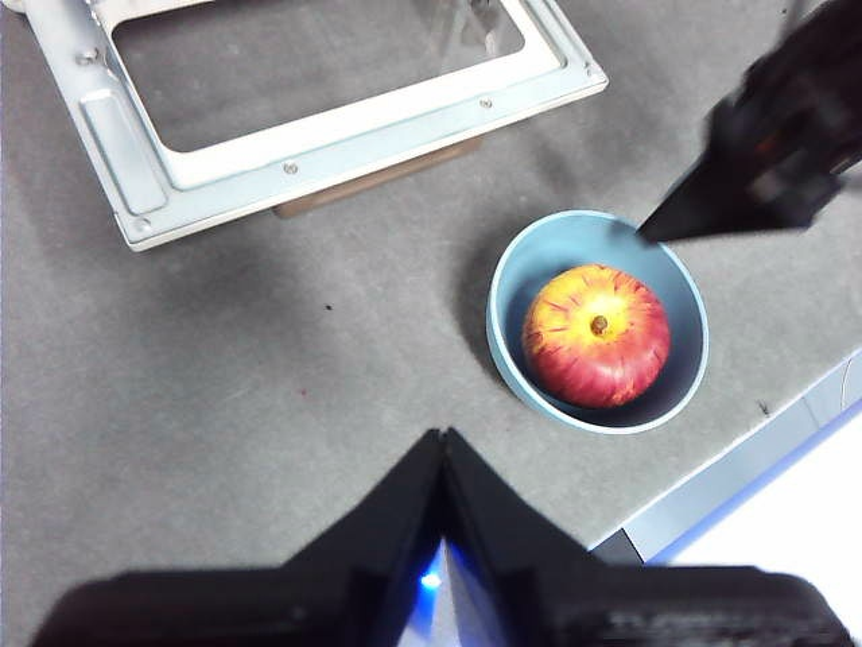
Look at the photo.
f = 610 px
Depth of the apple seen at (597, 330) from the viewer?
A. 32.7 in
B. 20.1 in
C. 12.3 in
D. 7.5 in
C
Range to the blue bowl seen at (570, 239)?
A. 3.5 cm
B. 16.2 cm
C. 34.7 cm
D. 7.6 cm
C
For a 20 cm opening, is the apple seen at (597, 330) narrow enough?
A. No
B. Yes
B
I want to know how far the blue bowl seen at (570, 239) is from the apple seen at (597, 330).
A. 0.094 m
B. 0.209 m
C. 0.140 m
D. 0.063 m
D
